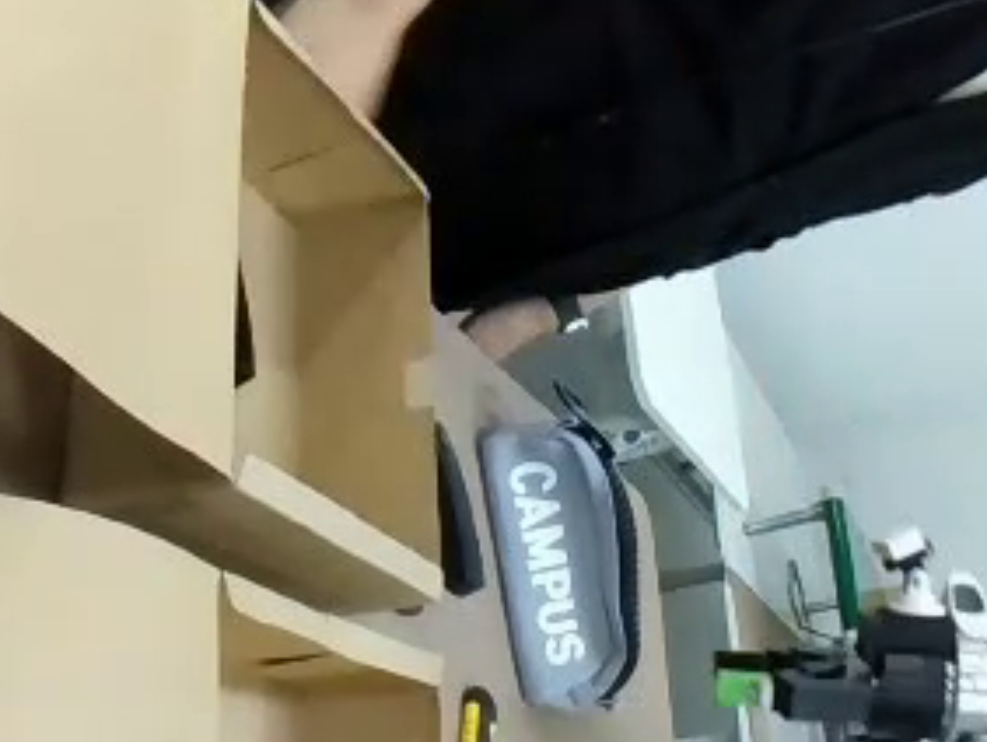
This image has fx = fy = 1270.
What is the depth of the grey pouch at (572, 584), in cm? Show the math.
True span ~ 21.2 cm
Opposite edges: (545, 426), (593, 706)
Span in pixels = sqrt((593 - 545)**2 + (706 - 426)**2) = 284 px
Depth = focal length * true span / span in pixels = 1270 * 21.2 / 284 = 94.8 cm
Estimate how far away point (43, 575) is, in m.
0.36
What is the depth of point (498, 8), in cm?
79.5
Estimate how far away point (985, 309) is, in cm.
310.8
